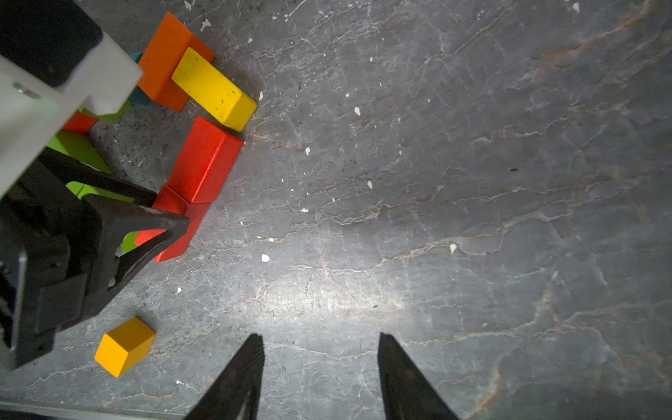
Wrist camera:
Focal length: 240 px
> Along the line the hand is pointing, how far ahead of the fingertips does the orange block at (x=173, y=38) lie, in mm?
158 mm
> Report the distance the yellow block at (x=218, y=95) lies ahead of the fingertips along the gripper's heading. Answer in mm.
136 mm
> please estimate depth for the red block at (x=206, y=159)
Answer in mm.
187 mm
> Compute the lateral displacement of the yellow block at (x=218, y=95) from the center of the fingertips. Answer in mm.
left 84 mm
> Is the red block at (x=206, y=159) sitting left or right of the fingertips?
left
> Find the left/right offset of the orange block at (x=173, y=38) relative to the tips of the gripper. Answer in mm.
left 121 mm
